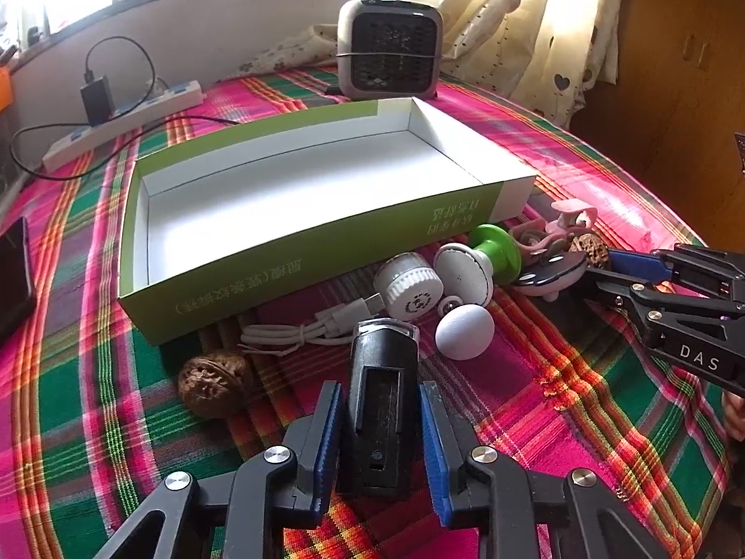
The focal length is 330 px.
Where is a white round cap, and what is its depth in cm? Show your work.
Location: (464, 332)
Opposite edges: (464, 305), (464, 360)
Apparent size = 360 - 305 = 55 px
Physical size ≈ 2.3 cm
Distance from the camera = focal length · physical size / apparent size = 330 · 2.3 / 55 = 13.8 cm
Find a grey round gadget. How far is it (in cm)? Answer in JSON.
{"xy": [407, 284], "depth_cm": 13.4}
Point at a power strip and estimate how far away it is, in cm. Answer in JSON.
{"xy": [185, 96], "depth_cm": 32.4}
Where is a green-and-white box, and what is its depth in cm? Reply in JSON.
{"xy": [236, 218], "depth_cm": 18.8}
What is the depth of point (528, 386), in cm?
13.7
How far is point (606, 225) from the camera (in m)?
0.228
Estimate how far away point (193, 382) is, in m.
0.102
